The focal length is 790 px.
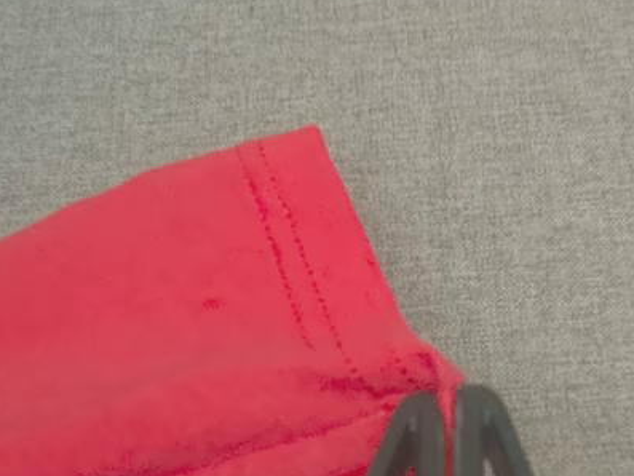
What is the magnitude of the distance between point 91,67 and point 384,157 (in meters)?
0.077

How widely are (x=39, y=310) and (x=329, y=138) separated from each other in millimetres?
72

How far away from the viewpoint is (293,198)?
15.9 cm

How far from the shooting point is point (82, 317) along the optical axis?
0.501 feet

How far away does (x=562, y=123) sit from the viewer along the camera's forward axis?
0.178m

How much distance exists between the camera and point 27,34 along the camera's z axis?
0.216 m

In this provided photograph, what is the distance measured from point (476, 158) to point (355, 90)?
0.112 feet

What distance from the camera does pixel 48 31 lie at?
0.706 ft

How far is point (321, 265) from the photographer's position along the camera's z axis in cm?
14.9

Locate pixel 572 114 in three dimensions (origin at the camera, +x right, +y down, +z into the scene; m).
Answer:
(0.058, -0.028, 0.179)

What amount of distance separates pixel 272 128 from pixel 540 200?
0.208 feet

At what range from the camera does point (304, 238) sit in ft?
0.502

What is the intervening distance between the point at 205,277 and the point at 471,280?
54mm

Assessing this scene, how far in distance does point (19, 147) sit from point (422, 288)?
100 mm

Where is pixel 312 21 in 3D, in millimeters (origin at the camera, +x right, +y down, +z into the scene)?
(0, -53, 204)

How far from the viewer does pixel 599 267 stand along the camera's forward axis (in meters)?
0.160

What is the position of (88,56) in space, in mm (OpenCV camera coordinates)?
(-54, -43, 208)

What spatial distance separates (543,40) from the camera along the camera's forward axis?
0.191 metres
